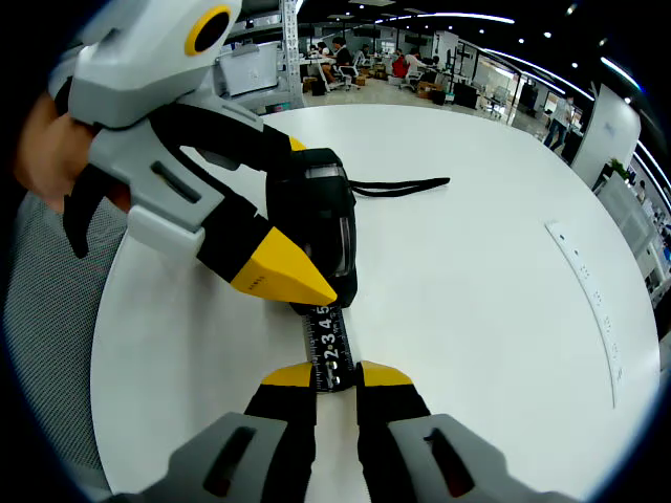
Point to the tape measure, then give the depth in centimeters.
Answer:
(320, 224), 9.9 centimeters

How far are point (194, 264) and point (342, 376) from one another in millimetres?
155

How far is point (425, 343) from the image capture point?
131 millimetres

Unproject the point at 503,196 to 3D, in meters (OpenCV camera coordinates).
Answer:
(0.220, -0.084, 0.227)

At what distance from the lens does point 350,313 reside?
14.4 centimetres

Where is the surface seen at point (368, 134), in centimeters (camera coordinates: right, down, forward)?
(4.8, -20.0, 31.2)

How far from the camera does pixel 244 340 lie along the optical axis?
0.13 m

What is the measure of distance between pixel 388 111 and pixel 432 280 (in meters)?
0.42

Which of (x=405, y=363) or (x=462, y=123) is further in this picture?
(x=462, y=123)

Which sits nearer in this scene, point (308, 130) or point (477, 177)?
point (477, 177)

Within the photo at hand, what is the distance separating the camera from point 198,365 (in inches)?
4.68

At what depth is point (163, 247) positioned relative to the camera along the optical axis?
6.1 centimetres

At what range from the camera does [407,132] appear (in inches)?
12.82

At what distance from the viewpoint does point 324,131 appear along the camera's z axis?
0.32 m

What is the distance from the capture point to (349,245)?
0.11 m

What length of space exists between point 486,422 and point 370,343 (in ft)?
0.34

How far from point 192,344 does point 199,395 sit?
3.9 centimetres

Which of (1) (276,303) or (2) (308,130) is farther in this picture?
(2) (308,130)
